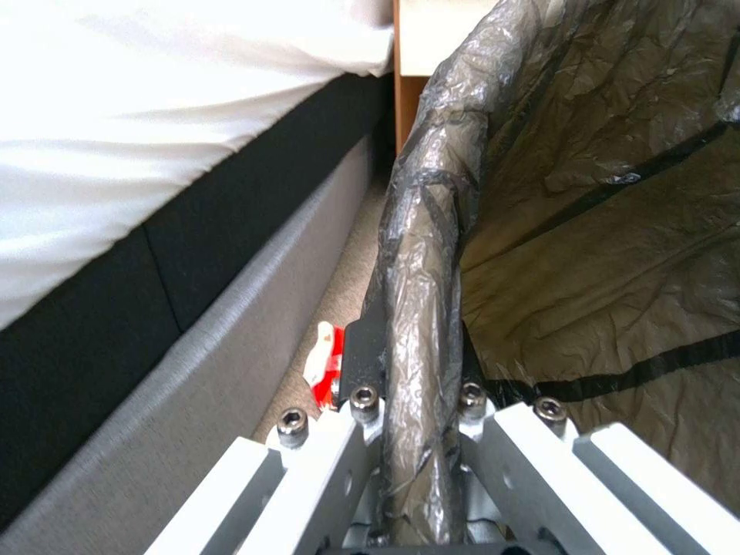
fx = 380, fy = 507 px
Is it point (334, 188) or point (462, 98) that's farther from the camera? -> Point (334, 188).
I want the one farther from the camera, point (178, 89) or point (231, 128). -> Point (231, 128).
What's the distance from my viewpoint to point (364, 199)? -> 1.093 metres.
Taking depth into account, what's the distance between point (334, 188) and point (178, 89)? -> 0.446 metres.
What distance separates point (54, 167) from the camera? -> 0.292 metres.
